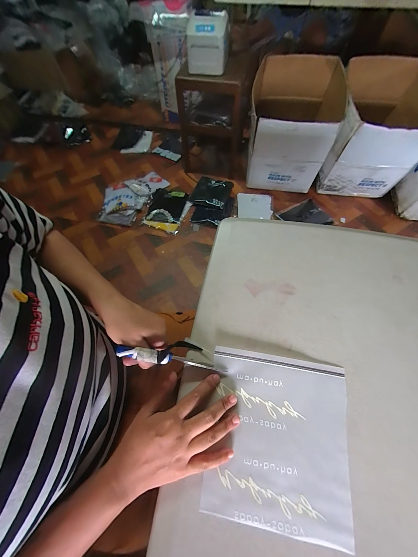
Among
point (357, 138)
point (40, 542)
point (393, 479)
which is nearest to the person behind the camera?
point (40, 542)

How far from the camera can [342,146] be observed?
3.545 feet

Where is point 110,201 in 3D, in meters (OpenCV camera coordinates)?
(-0.597, -0.470, 1.268)

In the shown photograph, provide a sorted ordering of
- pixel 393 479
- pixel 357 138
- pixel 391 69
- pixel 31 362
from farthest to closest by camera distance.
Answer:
pixel 391 69 > pixel 357 138 > pixel 393 479 > pixel 31 362

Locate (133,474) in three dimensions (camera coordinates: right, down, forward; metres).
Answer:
(-0.090, 0.233, 0.249)

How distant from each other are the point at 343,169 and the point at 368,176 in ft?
0.488

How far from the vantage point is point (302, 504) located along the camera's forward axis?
0.837 feet

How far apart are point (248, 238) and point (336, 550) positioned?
444mm

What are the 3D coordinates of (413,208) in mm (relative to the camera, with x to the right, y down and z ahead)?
(1143, -393, 1165)

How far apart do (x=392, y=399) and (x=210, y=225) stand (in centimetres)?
107.1

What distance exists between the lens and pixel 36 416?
190 millimetres

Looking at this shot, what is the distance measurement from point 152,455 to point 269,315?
0.840ft

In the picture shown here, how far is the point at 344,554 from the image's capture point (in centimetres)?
23.7

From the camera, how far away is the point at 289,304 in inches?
14.63

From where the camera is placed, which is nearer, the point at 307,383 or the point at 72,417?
the point at 72,417

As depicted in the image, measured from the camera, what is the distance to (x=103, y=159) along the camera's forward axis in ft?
4.630

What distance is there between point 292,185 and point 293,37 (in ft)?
4.282

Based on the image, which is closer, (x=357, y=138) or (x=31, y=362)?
(x=31, y=362)

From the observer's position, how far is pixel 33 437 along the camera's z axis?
0.185 meters

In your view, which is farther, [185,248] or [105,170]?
[105,170]

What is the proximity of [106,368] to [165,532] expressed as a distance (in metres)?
0.205

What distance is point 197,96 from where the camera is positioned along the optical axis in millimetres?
1086

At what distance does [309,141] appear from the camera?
3.447 feet
